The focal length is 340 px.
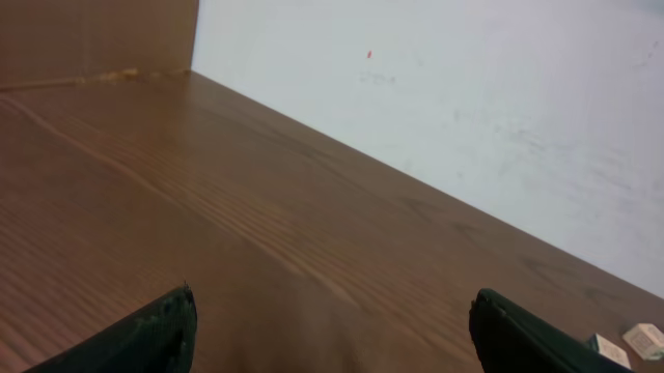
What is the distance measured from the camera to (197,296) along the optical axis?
27.7 cm

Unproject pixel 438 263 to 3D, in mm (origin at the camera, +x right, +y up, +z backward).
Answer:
(132, -97, -426)

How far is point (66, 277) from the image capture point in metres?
0.254

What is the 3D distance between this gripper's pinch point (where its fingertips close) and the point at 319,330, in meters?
0.213

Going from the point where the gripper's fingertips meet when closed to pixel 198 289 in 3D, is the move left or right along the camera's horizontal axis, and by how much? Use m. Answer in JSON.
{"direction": "left", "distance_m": 0.113}

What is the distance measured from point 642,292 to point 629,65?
364 millimetres

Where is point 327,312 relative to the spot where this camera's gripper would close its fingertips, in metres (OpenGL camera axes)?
(-0.005, -0.080, -0.212)

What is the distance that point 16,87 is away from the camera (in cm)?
43.8

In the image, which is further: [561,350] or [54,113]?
[54,113]

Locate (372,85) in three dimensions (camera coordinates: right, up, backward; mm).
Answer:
(69, 181, -596)

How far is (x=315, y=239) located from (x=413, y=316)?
0.132 m

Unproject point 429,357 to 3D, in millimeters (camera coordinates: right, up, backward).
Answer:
(86, -154, -303)

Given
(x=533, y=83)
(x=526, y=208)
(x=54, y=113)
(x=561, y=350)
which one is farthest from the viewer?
(x=526, y=208)

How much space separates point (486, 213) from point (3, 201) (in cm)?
63.8

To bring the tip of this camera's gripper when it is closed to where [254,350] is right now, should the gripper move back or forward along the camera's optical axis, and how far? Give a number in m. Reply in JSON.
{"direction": "forward", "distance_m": 0.160}

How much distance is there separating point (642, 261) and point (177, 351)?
2.415ft

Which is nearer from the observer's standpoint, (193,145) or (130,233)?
(130,233)

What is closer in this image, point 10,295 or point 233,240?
point 10,295

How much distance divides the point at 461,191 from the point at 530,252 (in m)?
0.151

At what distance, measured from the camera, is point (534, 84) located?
0.517 m

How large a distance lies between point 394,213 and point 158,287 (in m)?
0.322

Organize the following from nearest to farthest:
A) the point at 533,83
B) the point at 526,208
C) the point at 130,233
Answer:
the point at 130,233 → the point at 533,83 → the point at 526,208

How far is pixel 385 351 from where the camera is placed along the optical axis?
293 mm

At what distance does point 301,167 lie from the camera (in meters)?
0.516

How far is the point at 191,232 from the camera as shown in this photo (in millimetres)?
334

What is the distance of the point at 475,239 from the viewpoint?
50.9 centimetres

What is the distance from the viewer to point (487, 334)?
0.086 meters
